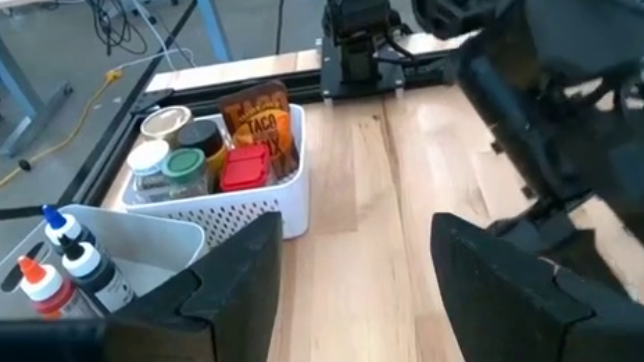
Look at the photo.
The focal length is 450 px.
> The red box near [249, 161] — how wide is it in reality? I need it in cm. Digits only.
4.9
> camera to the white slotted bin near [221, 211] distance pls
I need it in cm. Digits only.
45.2
